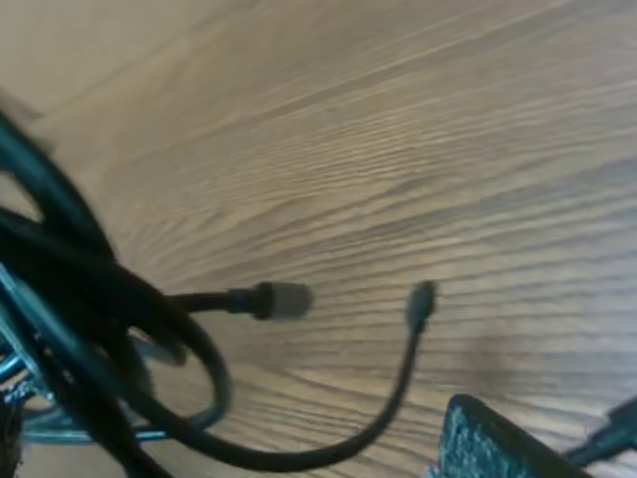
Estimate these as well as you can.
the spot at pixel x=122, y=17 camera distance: 664 mm.
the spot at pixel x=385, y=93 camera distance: 406 mm.
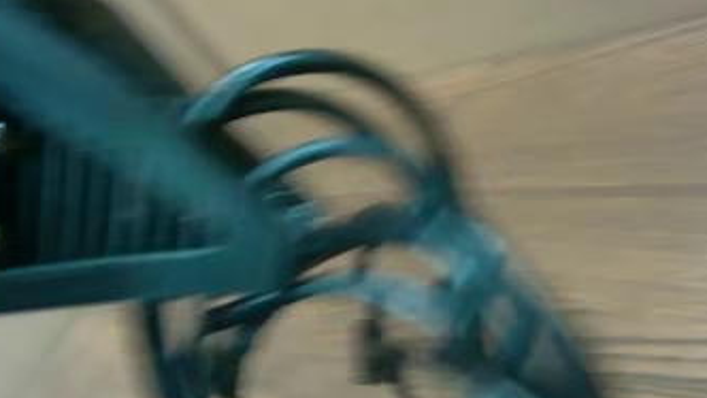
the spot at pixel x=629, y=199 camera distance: 427 mm.
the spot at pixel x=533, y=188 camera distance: 496 mm.
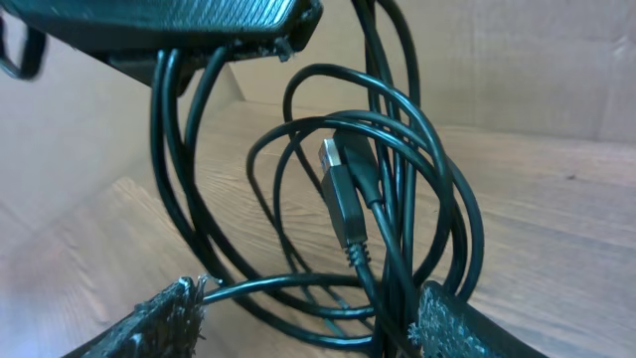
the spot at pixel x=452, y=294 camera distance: 81 mm.
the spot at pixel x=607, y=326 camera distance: 249 mm.
